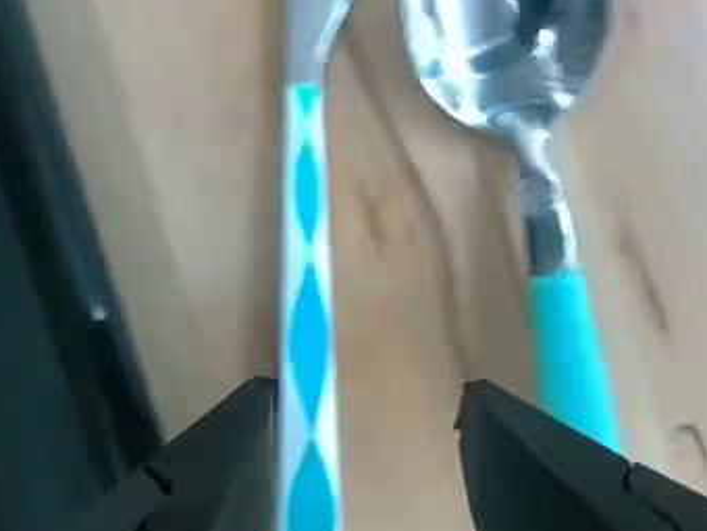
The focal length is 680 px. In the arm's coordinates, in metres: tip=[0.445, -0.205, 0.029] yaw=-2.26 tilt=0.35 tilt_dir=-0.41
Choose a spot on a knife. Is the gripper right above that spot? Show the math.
Knife: pixel (306, 284)
Where the gripper would land: (382, 389)
Offset right in the picture ≈ -0.015 m
Offset up in the picture ≈ 0.021 m
Picture right, in the arm's axes = (cos(yaw), sin(yaw)) = (cos(-2.26), sin(-2.26)) = (-0.636, -0.772)
Picture up, in the arm's axes = (-sin(yaw), cos(yaw)) = (0.772, -0.636)
Move = offset right * picture right + offset up * picture up = -0.015 * (-0.636, -0.772) + 0.021 * (0.772, -0.636) = (0.026, -0.002) m
Target = tip + move = (0.445, -0.205) + (0.026, -0.002) = (0.471, -0.207) m
Distance to move = sqrt(0.026^2 + (-0.002)^2) = 0.026 m
Lined up (within 0.02 m)? 0.026 >= 0.02, so no
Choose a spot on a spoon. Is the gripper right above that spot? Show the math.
Spoon: pixel (539, 117)
Where the gripper would land: (382, 389)
Offset right in the picture ≈ 0.031 m
Offset up in the picture ≈ 0.055 m
Picture right, in the arm's axes = (cos(yaw), sin(yaw)) = (cos(-2.26), sin(-2.26)) = (-0.636, -0.772)
Picture up, in the arm's axes = (-sin(yaw), cos(yaw)) = (0.772, -0.636)
Move = offset right * picture right + offset up * picture up = 0.031 * (-0.636, -0.772) + 0.055 * (0.772, -0.636) = (0.023, -0.059) m
Target = tip + move = (0.445, -0.205) + (0.023, -0.059) = (0.468, -0.264) m
Distance to move = sqrt(0.023^2 + (-0.059)^2) = 0.063 m
Lined up (within 0.02 m)? 0.063 >= 0.02, so no
